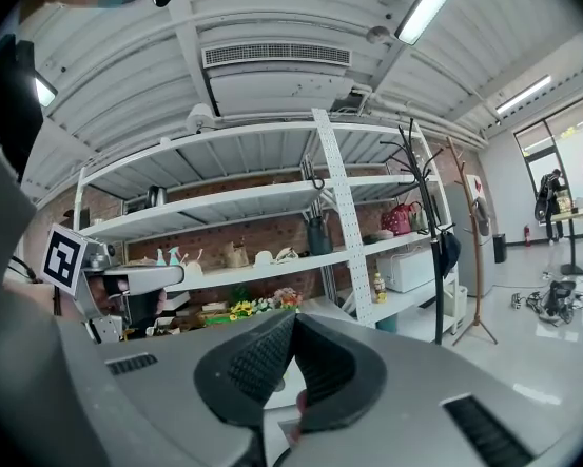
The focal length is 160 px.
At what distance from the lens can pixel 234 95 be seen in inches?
46.50

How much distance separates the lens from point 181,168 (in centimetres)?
110.6

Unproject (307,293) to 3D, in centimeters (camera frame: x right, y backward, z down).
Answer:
(14.7, -145.4, 57.0)

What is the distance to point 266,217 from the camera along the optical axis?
140.5 cm

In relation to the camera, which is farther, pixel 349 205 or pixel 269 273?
pixel 349 205

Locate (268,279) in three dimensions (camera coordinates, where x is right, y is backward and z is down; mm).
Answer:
(-213, -1423, 423)

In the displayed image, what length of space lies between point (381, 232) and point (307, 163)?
3.140 ft

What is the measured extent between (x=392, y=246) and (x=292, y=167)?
3.667ft

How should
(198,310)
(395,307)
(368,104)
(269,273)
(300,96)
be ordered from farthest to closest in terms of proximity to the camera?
(368,104) > (300,96) > (198,310) > (395,307) > (269,273)

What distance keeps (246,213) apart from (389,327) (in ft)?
4.904

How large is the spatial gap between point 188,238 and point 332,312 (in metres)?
1.402

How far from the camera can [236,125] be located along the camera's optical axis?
1.534 metres

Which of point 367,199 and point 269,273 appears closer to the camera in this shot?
point 269,273

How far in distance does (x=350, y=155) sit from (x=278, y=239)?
41.87 inches

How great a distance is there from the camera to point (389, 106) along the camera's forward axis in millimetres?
1405

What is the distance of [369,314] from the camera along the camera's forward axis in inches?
32.30

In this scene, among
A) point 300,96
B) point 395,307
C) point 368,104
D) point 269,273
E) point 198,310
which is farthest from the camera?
point 368,104

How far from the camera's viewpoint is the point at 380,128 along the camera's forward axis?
39.06 inches

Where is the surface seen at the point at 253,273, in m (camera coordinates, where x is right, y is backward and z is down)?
(-0.189, -0.773, 0.198)

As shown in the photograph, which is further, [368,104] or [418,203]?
[368,104]

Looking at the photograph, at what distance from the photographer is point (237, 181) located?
4.809ft

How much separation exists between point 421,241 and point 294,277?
1.610 metres

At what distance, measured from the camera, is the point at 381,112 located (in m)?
1.540
